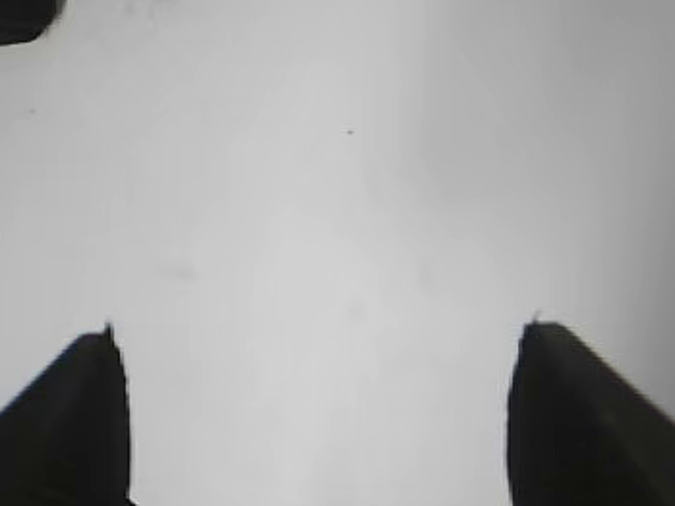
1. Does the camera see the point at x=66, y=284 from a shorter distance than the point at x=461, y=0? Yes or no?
no
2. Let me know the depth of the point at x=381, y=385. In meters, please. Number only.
0.353
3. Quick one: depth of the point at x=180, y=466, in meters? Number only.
0.377
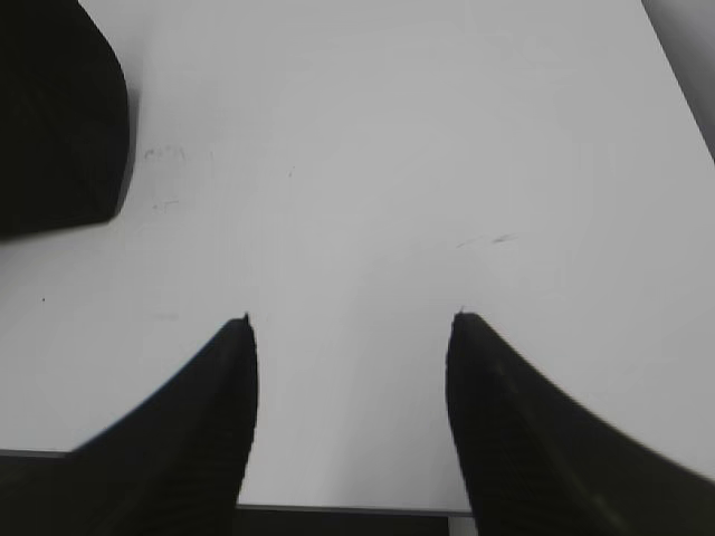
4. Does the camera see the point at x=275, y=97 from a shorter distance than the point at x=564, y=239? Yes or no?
no
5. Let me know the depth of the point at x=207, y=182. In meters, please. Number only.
0.433
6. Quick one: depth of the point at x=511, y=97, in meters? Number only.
0.474
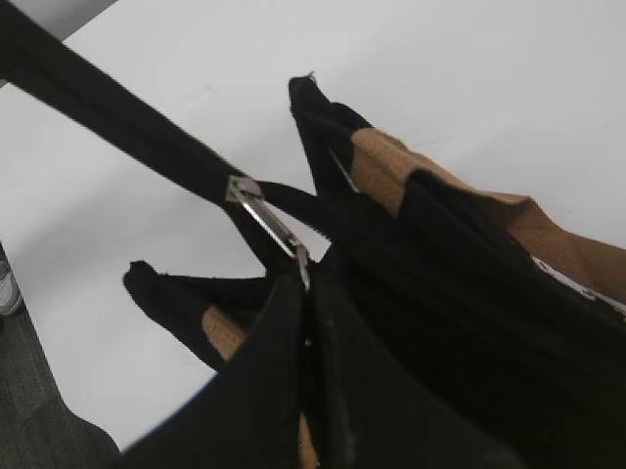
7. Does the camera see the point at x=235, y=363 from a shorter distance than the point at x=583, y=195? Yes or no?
yes
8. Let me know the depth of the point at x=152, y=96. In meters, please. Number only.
0.488
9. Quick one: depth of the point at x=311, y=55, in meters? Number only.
0.445
